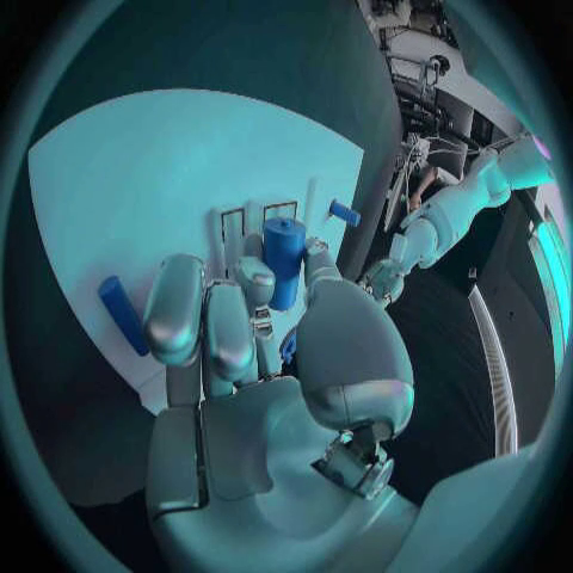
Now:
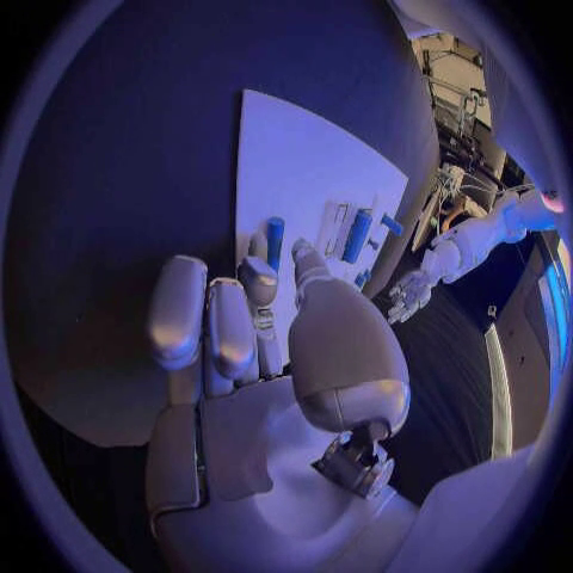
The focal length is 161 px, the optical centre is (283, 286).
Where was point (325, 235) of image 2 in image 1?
[224, 261]
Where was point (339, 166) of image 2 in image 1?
[216, 152]
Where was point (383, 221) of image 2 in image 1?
[333, 212]
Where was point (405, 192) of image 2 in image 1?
[362, 167]
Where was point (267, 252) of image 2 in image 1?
[120, 325]
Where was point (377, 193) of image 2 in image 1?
[315, 176]
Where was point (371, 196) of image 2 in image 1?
[304, 181]
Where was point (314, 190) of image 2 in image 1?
[173, 207]
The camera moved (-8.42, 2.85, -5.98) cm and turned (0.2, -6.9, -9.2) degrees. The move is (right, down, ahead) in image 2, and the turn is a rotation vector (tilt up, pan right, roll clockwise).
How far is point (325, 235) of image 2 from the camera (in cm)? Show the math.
Same point in image 1: (224, 261)
Lens distortion: too large to triangulate
Estimated depth ~ 19.7 cm
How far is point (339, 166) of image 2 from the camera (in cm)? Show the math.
Same point in image 1: (216, 152)
Lens distortion: too large to triangulate
Estimated depth ~ 15.4 cm
